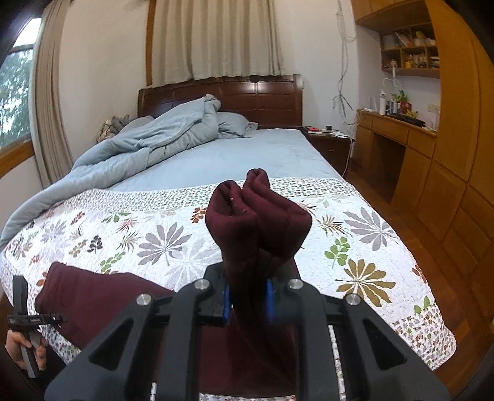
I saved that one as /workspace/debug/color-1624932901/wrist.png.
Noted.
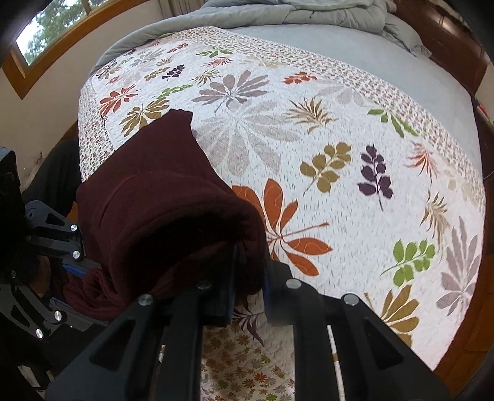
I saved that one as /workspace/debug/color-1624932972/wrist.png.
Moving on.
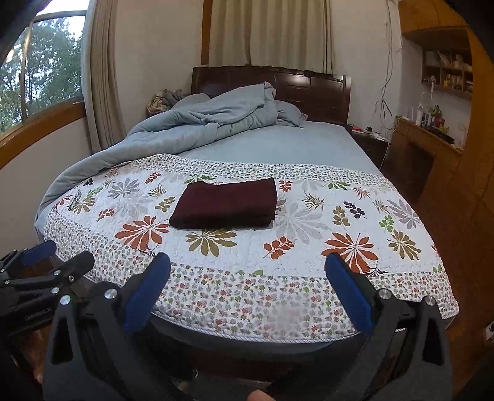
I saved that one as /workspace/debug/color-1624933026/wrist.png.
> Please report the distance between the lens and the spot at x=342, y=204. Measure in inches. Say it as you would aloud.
twenty-three inches
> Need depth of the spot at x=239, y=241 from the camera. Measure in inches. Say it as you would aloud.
eighteen inches
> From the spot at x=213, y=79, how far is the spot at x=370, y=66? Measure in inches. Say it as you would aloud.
seventy-seven inches
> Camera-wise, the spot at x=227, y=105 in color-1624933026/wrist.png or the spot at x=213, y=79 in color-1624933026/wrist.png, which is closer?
the spot at x=227, y=105 in color-1624933026/wrist.png
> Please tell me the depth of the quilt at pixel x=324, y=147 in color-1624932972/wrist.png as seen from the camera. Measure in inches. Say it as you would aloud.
ten inches
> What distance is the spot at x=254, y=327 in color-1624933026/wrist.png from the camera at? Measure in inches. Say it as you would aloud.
twelve inches
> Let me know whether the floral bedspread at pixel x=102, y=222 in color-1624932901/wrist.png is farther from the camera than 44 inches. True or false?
false
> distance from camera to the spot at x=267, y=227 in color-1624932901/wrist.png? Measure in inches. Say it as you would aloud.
three inches
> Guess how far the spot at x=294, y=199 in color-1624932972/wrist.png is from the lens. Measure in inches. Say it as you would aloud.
nine inches
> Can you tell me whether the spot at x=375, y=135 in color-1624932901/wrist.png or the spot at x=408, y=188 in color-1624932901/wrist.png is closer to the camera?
the spot at x=408, y=188 in color-1624932901/wrist.png
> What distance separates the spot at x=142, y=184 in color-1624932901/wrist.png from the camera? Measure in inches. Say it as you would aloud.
thirty-three inches
